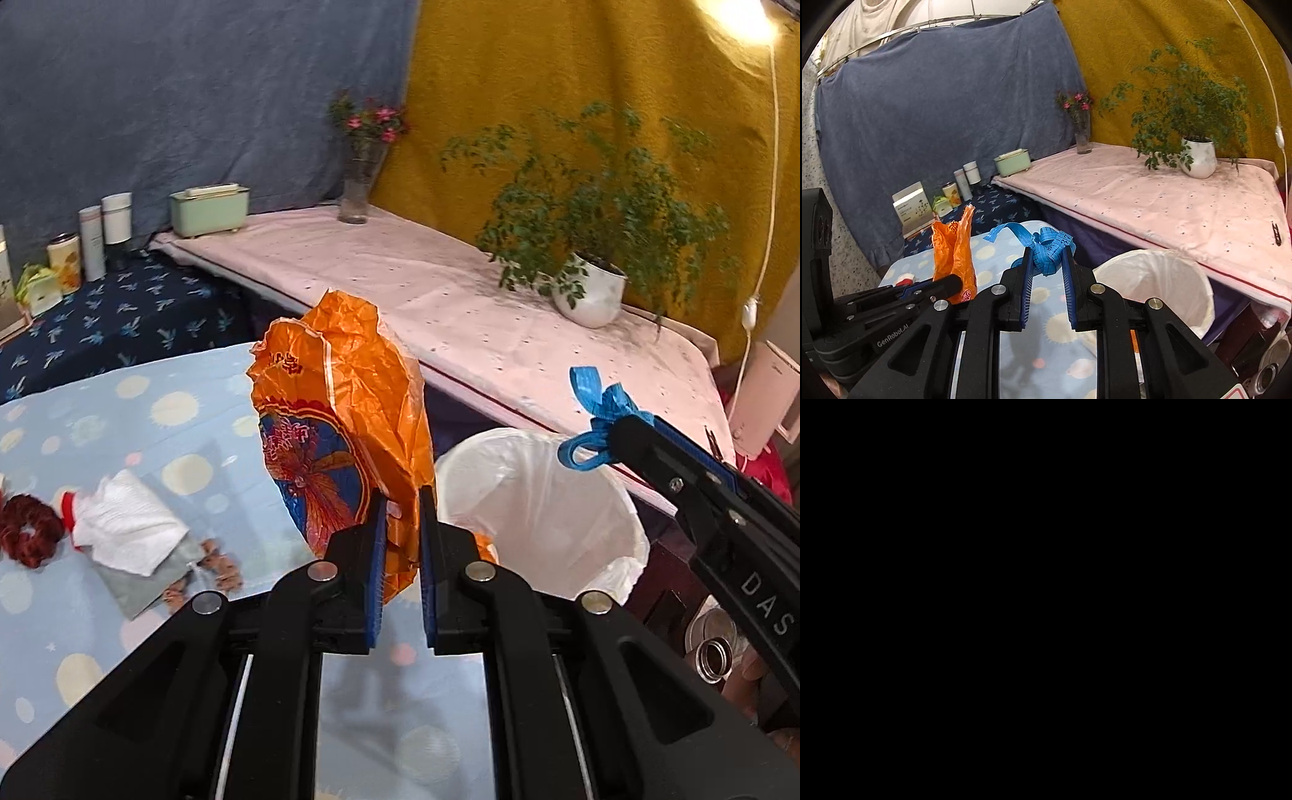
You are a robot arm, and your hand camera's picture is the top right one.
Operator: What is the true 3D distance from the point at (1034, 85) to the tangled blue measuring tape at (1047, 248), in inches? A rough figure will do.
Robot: 49 inches
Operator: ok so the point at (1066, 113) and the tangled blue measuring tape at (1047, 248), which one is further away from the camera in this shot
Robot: The point at (1066, 113)
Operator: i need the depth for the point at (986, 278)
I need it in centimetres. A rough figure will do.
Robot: 42 centimetres
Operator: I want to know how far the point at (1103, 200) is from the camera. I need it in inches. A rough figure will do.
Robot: 22 inches
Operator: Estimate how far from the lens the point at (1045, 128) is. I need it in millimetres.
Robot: 1215 millimetres
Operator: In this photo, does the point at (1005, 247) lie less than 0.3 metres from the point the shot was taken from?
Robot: No
